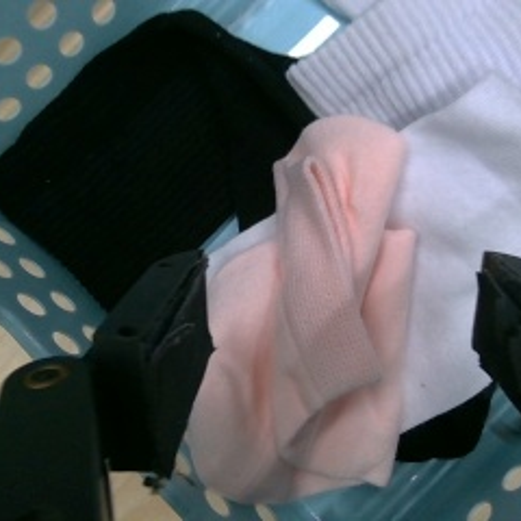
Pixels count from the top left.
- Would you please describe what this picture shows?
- A black gripper is held over a perforated basket containing pink, white and black socks or similar folded fabric items.
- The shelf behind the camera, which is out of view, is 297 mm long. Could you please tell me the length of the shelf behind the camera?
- 297 mm
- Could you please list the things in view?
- Socks or folded fabric, a basket, gripper jaws
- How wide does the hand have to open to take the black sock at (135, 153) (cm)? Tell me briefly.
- From the image, the width of the black sock at (135, 153) is estimated at 9.8cm.
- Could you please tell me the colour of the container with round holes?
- Blue
